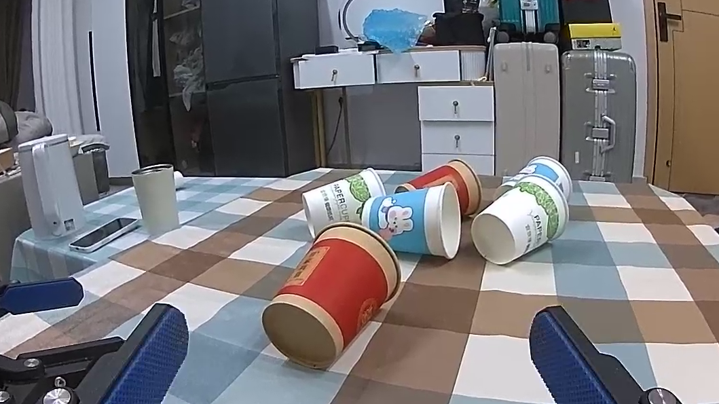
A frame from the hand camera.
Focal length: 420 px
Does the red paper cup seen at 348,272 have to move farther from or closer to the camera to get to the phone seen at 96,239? Farther.
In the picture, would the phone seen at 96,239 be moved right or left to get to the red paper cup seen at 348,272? Right.
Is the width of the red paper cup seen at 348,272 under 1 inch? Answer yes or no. No.
